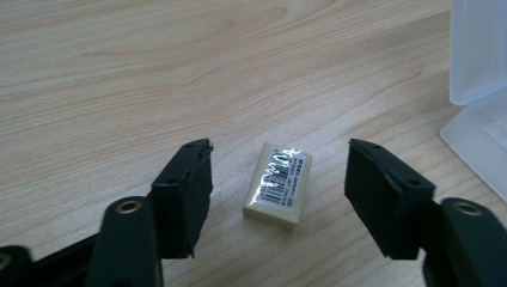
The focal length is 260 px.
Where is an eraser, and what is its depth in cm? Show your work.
Pixel: (278, 184)
Edges: (268, 221), (292, 149)
Size in pixels = sqrt((292 - 268)^2 + (221 - 149)^2) = 76 px
Physical size ≈ 3.3 cm
Depth = focal length * physical size / size in pixels = 260 * 3.3 / 76 = 11.3 cm
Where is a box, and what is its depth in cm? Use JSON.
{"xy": [477, 89], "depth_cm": 13.1}
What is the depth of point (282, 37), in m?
0.18
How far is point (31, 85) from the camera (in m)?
0.14
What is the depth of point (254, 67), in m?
0.16
